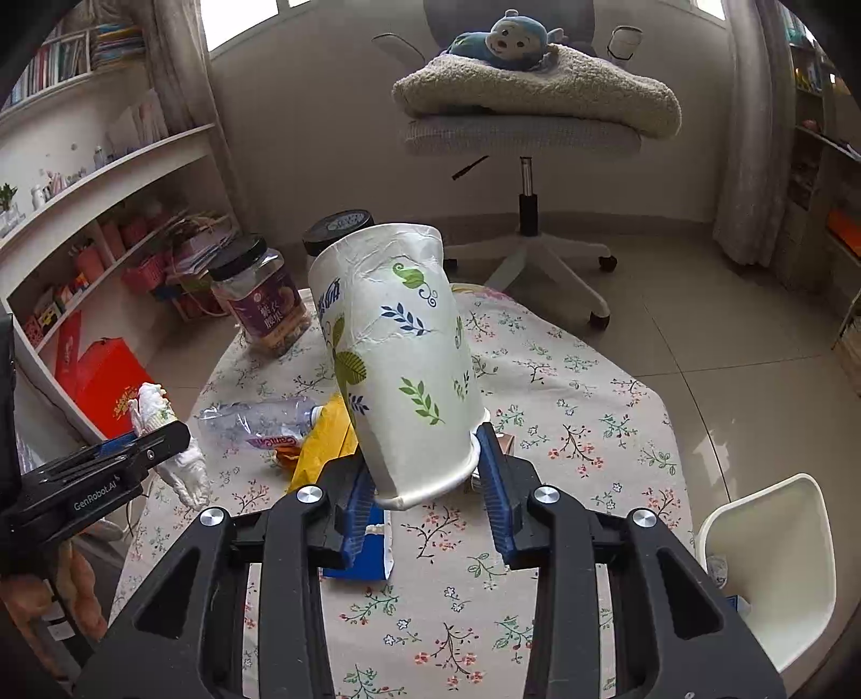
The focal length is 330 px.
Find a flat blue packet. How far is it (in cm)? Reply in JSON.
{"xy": [372, 548], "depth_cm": 23.0}
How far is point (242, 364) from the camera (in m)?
0.46
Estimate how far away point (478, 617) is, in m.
0.19
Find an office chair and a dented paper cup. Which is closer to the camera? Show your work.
Office chair: pixel (528, 135), depth ≈ 46.3 cm
Dented paper cup: pixel (399, 348), depth ≈ 9.5 cm
Compare the depths: 9.5 < 46.3
Closer: dented paper cup
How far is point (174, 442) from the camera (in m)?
0.15
